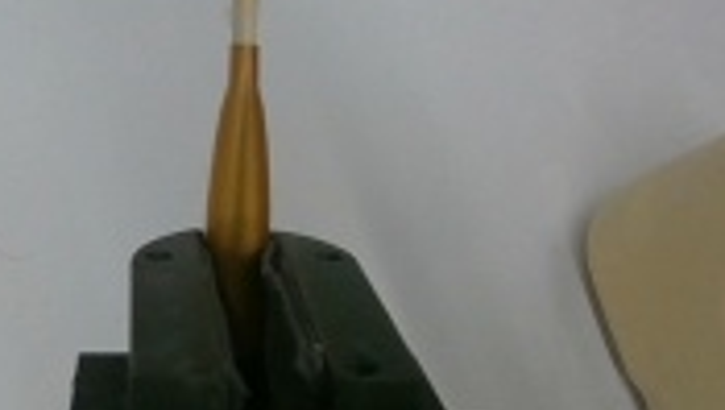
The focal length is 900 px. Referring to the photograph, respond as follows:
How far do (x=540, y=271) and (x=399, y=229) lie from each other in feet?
0.127

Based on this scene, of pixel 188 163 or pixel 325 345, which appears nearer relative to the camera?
pixel 325 345

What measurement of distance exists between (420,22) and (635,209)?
74mm

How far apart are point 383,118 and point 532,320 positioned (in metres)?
0.064

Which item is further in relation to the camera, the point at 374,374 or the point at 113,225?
the point at 113,225

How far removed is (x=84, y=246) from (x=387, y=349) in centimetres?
14.4

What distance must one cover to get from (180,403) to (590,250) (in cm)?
18.7

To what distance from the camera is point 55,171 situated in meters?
0.209

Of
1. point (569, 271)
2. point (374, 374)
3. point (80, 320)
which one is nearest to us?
point (374, 374)

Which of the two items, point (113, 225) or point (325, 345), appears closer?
point (325, 345)

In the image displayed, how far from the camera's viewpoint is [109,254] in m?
0.208

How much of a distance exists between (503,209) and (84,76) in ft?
0.372

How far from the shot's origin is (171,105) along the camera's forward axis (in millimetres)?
224

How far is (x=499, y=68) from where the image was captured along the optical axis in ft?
0.856

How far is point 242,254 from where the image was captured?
93mm

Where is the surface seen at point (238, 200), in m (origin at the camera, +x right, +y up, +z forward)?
(-0.013, 0.000, 0.092)

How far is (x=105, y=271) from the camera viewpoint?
8.13 inches

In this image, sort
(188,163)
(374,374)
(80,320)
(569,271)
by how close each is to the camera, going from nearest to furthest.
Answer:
(374,374) → (80,320) → (188,163) → (569,271)

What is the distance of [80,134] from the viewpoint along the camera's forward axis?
0.214 m

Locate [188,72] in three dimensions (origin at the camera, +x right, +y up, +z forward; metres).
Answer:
(-0.045, 0.034, 0.228)

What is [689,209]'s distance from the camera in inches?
8.30

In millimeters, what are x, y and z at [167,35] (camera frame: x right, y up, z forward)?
(-50, 44, 229)

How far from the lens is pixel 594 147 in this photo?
0.264 m
